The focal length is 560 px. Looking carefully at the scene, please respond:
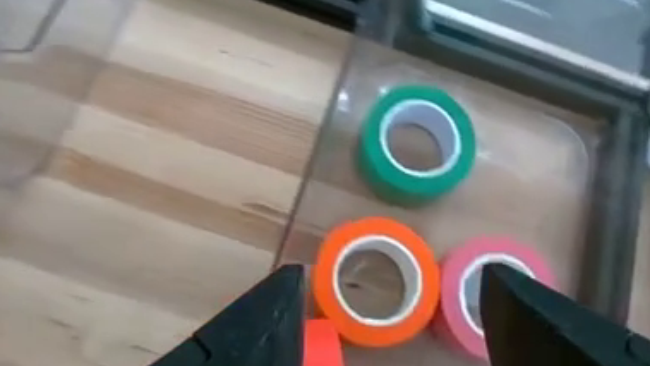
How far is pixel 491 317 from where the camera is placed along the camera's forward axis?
98 millimetres

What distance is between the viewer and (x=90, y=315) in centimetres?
27.0

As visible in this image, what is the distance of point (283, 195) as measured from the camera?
0.986 ft

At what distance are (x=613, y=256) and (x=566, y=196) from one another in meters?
0.042

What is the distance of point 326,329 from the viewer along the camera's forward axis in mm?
234

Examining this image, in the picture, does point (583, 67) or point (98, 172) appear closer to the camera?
point (98, 172)

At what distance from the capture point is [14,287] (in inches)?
10.62

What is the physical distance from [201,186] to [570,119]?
222 millimetres

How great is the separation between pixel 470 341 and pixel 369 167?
0.099m

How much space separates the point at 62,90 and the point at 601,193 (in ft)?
1.006

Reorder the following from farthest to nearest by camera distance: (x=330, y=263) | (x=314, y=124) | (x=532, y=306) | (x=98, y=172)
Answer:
(x=314, y=124) > (x=98, y=172) > (x=330, y=263) > (x=532, y=306)

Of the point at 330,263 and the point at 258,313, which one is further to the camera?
the point at 330,263

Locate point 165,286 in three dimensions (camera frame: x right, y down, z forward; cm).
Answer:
(-7.9, 5.1, 27.9)

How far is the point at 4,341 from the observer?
0.859 feet

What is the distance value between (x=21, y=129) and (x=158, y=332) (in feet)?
0.422

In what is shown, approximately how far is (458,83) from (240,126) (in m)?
0.132

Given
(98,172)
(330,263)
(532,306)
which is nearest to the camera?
(532,306)

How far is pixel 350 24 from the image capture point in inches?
13.20

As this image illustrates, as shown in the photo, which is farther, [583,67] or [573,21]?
[583,67]

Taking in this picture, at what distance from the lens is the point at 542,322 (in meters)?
0.078

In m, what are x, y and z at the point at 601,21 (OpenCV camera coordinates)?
(0.136, -0.080, 0.268)

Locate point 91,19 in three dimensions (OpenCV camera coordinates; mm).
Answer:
(-131, -92, 319)

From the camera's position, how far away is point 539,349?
79mm
